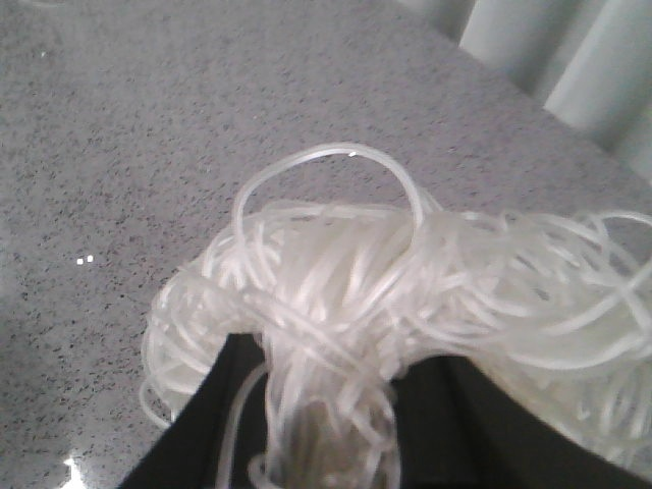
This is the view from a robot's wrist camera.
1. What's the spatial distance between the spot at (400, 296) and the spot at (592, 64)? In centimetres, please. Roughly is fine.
47
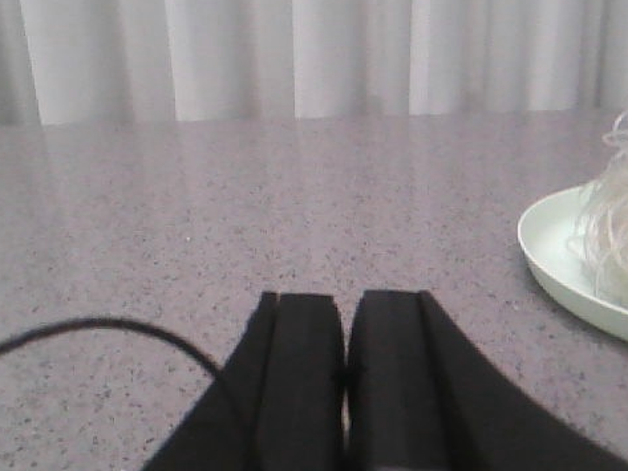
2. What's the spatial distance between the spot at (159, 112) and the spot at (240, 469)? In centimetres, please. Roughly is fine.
69
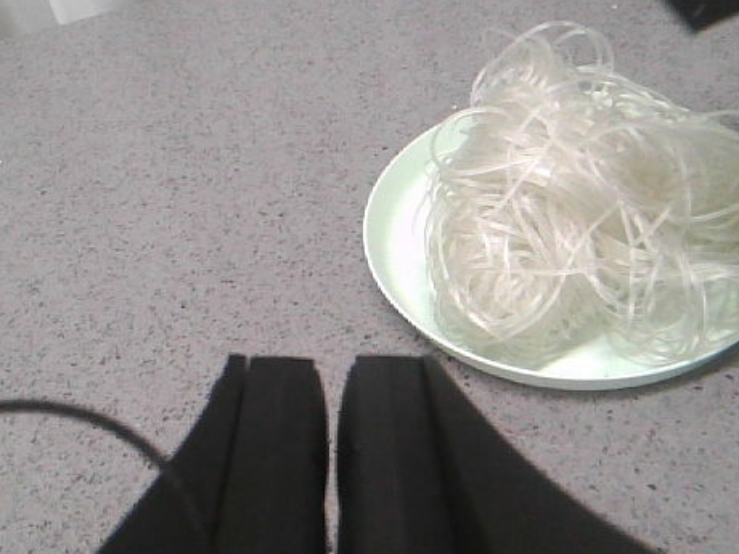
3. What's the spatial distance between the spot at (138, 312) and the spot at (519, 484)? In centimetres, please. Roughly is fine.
32
